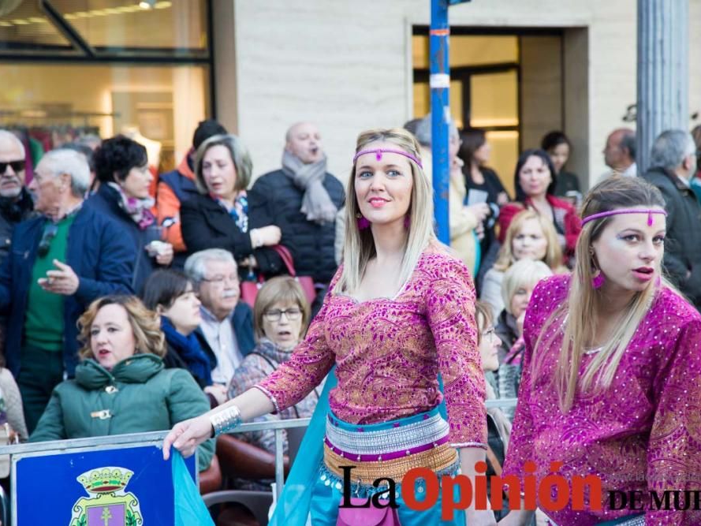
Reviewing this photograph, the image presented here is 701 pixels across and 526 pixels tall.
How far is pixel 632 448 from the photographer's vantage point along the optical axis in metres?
5.38

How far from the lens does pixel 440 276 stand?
6.03 metres

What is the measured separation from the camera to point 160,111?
55.4ft

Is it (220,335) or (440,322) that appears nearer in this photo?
(440,322)

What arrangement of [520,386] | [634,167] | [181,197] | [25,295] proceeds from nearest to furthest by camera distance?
[520,386] → [25,295] → [181,197] → [634,167]

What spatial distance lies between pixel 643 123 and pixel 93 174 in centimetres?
354

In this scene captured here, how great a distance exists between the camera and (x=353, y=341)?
6.09 metres

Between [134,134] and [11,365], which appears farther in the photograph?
[134,134]

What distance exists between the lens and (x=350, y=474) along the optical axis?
6167mm

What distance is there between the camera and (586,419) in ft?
17.7

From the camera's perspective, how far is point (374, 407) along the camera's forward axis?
605cm

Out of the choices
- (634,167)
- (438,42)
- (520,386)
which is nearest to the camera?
(520,386)

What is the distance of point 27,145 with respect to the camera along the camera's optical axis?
1512 cm

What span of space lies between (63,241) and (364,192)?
14.4ft

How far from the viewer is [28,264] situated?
34.1ft

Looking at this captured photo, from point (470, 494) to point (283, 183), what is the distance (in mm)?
6806

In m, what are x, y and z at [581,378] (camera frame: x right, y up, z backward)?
(0.64, -0.32, -5.43)

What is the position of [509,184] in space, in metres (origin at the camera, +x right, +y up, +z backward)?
(1.62, 0.79, -19.93)

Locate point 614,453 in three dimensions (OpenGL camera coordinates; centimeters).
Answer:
(72, -52, -535)

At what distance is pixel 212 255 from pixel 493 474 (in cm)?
300

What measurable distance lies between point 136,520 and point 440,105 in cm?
233

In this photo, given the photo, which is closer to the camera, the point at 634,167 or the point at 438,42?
the point at 438,42

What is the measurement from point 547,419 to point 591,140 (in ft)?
42.2
